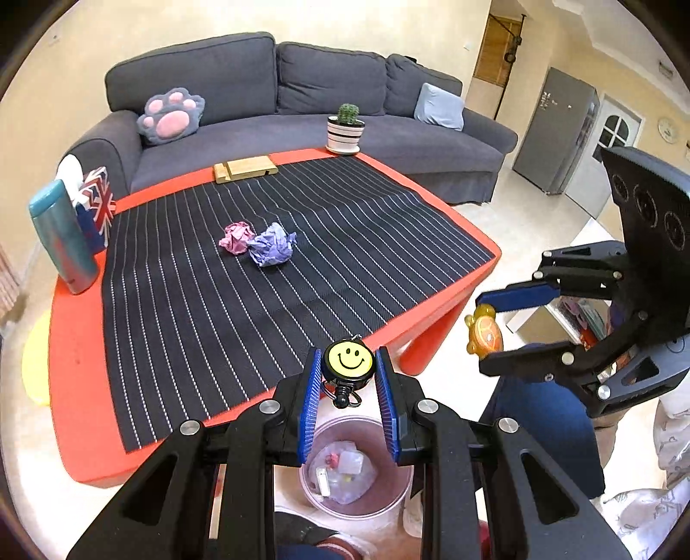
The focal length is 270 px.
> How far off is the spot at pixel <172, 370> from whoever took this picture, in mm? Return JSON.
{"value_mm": 208}
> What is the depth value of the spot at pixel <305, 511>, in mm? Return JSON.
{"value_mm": 467}
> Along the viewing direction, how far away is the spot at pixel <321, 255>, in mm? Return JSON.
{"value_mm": 344}
